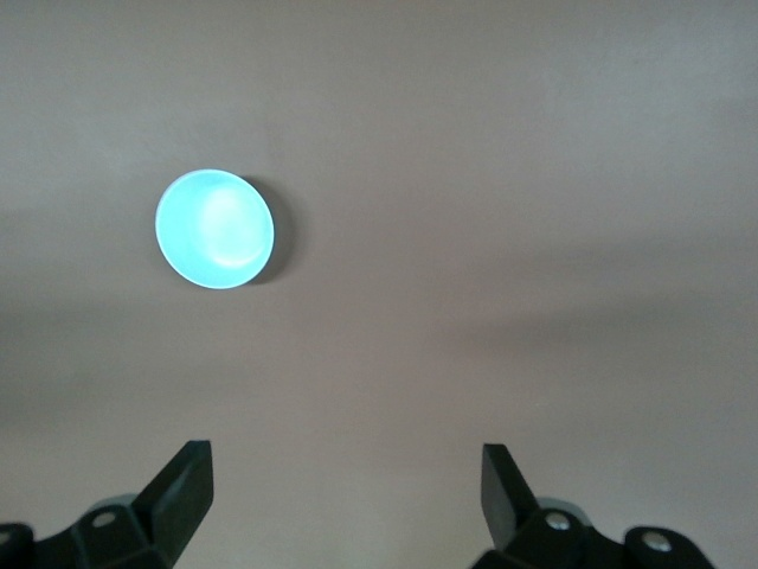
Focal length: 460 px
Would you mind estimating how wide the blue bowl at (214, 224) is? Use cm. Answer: around 12.3 cm
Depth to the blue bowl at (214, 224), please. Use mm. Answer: around 497 mm
